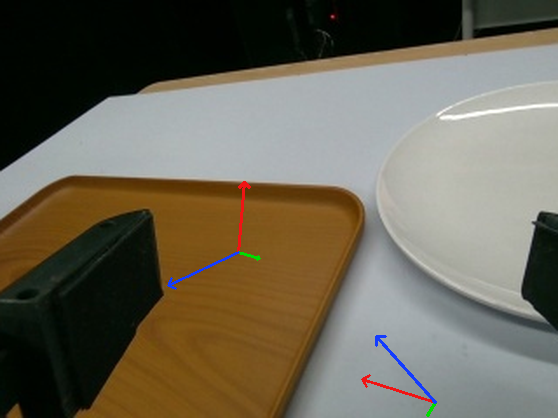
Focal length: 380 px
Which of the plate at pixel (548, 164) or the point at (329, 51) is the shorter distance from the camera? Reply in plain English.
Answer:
Of the plate at pixel (548, 164) and the point at (329, 51), the one in front from the camera's view is the plate at pixel (548, 164).
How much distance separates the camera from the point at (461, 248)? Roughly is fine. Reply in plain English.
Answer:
The z-distance from the camera to the point at (461, 248) is 0.20 m.
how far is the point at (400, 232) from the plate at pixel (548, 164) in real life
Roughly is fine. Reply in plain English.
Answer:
The plate at pixel (548, 164) and the point at (400, 232) sit about 0.11 m from each other.
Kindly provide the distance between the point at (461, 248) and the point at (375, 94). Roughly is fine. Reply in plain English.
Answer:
Measured in 3D, the distance from the point at (461, 248) to the point at (375, 94) is 0.22 m.
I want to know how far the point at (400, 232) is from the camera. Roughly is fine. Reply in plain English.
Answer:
The point at (400, 232) sits 0.20 m from the camera.
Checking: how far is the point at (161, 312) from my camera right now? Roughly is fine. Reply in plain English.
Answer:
The distance from the camera to the point at (161, 312) is 0.24 m.
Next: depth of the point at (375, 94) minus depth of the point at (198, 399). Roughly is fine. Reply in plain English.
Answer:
The front-to-back separation from the point at (198, 399) back to the point at (375, 94) is 0.19 m.
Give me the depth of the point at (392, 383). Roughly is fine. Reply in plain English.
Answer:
The distance between the lens and the point at (392, 383) is 0.16 m.
